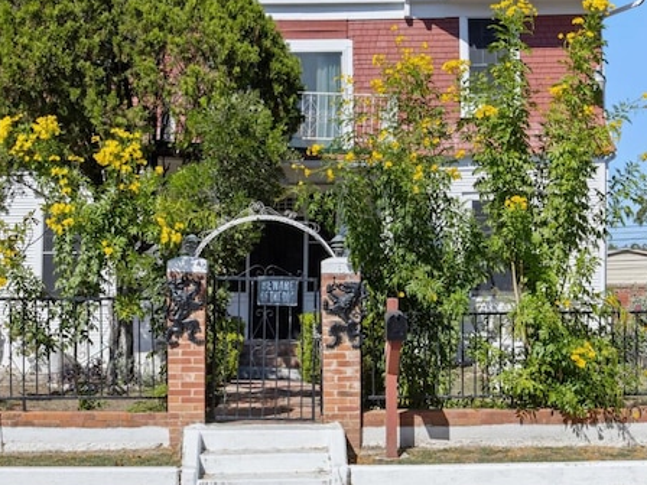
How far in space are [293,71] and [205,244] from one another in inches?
130

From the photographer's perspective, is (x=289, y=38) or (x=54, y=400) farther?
(x=289, y=38)

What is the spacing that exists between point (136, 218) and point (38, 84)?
2391 mm

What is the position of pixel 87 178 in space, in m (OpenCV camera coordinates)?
(-2.54, -0.69, 10.90)

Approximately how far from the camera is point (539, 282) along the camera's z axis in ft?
33.2

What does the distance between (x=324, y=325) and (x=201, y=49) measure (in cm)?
373

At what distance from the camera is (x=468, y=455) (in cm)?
979

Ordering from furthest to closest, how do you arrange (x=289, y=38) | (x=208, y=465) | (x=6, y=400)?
(x=289, y=38)
(x=6, y=400)
(x=208, y=465)

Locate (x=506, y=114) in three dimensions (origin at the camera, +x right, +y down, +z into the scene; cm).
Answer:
(179, -125, 1006)

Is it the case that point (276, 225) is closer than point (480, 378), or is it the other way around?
point (480, 378)

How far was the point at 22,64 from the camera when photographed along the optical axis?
36.8ft

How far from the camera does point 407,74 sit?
420 inches

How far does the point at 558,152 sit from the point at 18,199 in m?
8.95

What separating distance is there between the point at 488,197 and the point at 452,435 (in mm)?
2454

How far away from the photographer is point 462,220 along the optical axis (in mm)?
10335

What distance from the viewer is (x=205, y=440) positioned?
9275mm

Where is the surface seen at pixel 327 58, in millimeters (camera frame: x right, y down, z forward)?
(59, -2977, 16472)

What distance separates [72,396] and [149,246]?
1.85 meters

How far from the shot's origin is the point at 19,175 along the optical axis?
11840 mm

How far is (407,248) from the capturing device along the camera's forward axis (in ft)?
33.7

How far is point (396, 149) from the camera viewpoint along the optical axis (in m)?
10.2

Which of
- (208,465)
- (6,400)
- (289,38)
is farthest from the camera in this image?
(289,38)

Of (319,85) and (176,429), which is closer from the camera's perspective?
(176,429)
